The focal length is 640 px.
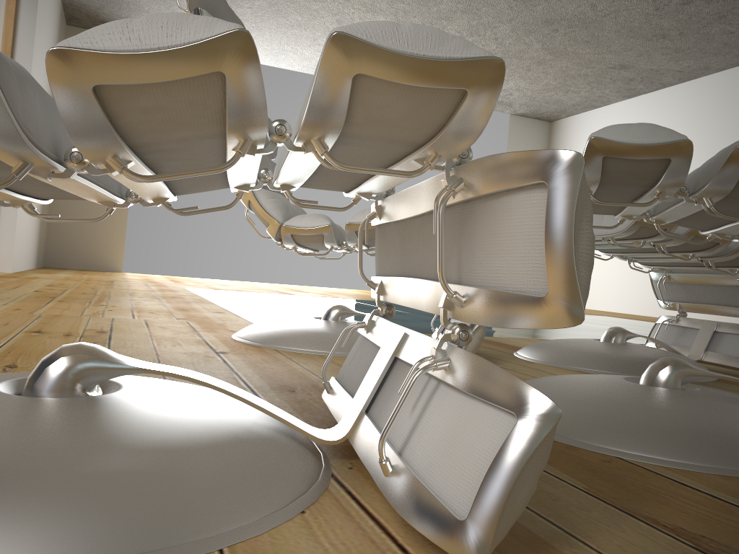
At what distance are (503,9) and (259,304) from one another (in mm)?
3450

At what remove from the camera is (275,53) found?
6795 mm

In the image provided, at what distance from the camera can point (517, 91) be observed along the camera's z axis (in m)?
7.39

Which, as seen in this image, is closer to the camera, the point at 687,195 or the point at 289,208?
the point at 687,195

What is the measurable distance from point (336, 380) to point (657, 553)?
1.55 feet

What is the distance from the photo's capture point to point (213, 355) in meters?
1.37

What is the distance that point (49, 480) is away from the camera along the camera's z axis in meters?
0.45

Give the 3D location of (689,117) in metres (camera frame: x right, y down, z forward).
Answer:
(3.26, -1.43, 6.52)

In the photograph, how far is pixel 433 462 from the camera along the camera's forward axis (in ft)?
1.59

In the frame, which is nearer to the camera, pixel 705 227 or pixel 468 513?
pixel 468 513

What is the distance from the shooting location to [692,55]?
19.3ft

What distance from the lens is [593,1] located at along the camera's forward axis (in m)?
4.94

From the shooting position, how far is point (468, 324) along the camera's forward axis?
153cm

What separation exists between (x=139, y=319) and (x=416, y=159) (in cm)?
166

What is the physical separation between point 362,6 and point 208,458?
5.38 m

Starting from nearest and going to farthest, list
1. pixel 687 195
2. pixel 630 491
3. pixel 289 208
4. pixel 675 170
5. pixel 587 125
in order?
pixel 630 491 < pixel 675 170 < pixel 687 195 < pixel 289 208 < pixel 587 125

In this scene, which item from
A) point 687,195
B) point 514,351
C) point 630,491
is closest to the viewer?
point 630,491

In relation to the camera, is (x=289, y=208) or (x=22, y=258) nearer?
(x=289, y=208)

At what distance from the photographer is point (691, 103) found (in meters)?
6.52

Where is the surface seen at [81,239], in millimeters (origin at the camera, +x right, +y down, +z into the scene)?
(-2939, -191, 6522)

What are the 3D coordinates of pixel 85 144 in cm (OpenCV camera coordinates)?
(-19, -8, 44)

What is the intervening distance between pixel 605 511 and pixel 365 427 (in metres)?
0.24

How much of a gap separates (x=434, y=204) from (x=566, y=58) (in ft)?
20.5
